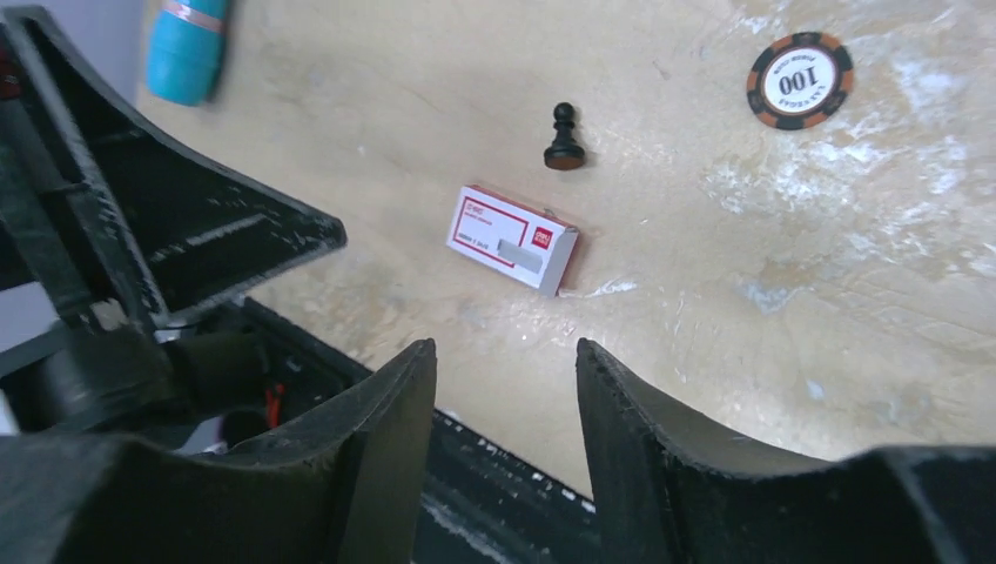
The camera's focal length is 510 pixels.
I need to know whether the black chess pawn is less than 29 centimetres from the hand's fingertips. (Y/N)
=> Y
Do I correct left or right to get aligned with the poker chip at (x=800, y=79)?
=> Right, as far as I can tell.
How far ahead of the fingertips is the poker chip at (x=800, y=79), measured along the gripper's pointing direction?
=> That'd be 12.9 centimetres.
